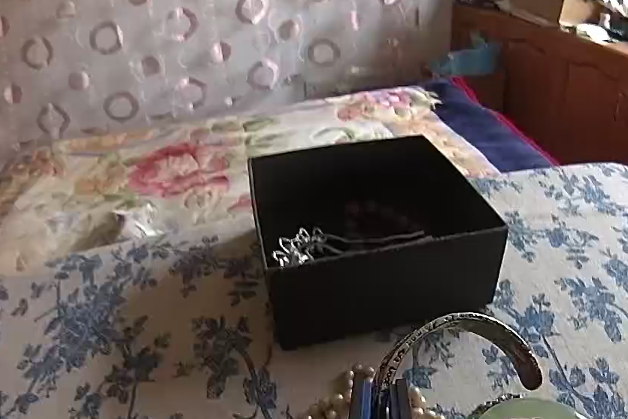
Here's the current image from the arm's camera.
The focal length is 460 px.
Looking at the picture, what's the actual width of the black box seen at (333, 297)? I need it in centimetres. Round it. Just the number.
15
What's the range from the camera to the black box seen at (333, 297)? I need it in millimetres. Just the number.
228
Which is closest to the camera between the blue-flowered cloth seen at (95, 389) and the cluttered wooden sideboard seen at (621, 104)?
blue-flowered cloth
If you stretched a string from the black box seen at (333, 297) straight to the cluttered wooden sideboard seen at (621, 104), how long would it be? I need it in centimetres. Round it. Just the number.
147
